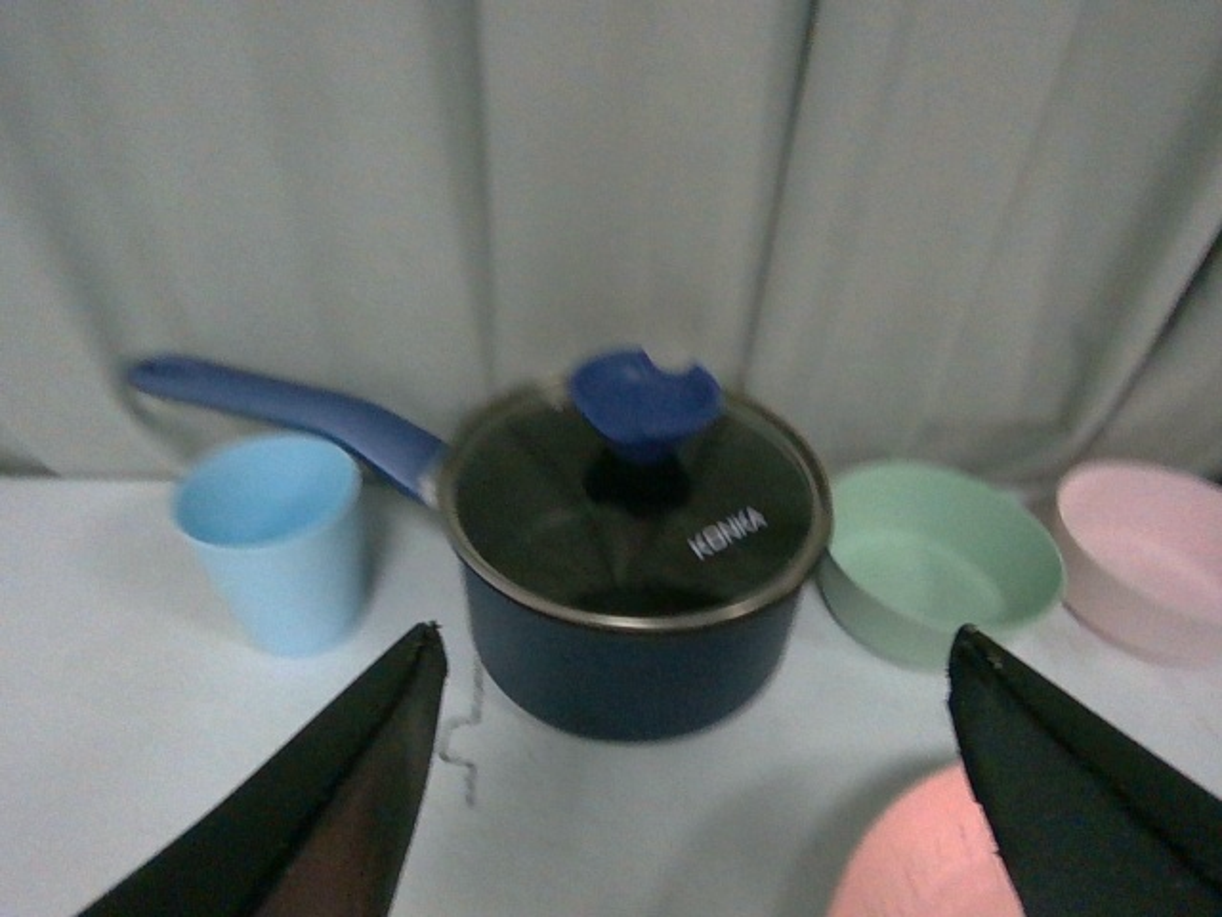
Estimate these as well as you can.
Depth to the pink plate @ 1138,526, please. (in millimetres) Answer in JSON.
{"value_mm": 445}

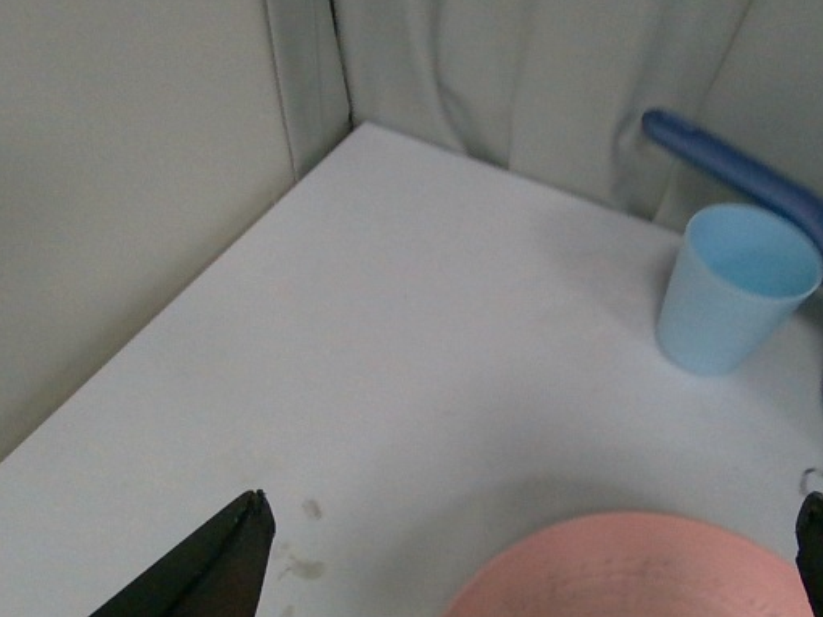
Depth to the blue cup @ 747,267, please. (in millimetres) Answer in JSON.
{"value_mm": 391}

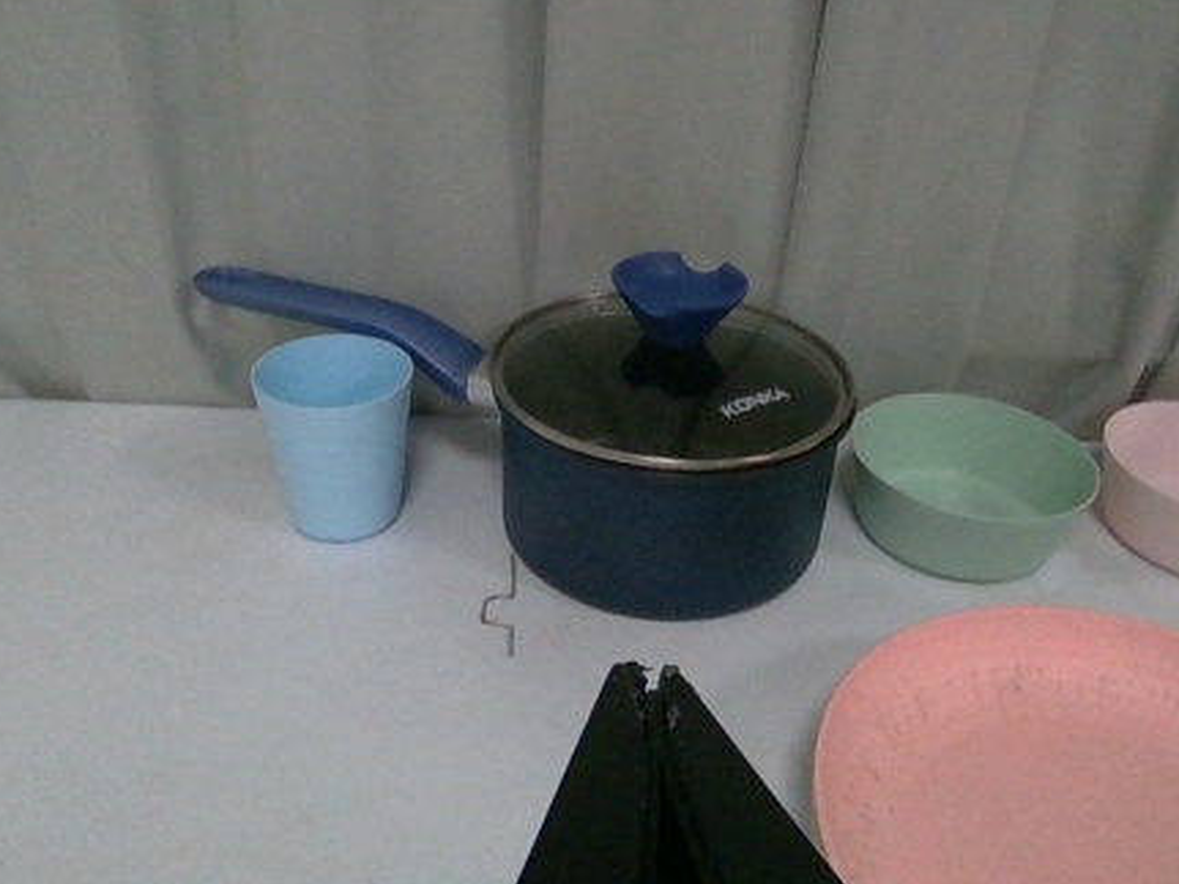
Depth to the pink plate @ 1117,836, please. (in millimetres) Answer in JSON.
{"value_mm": 394}

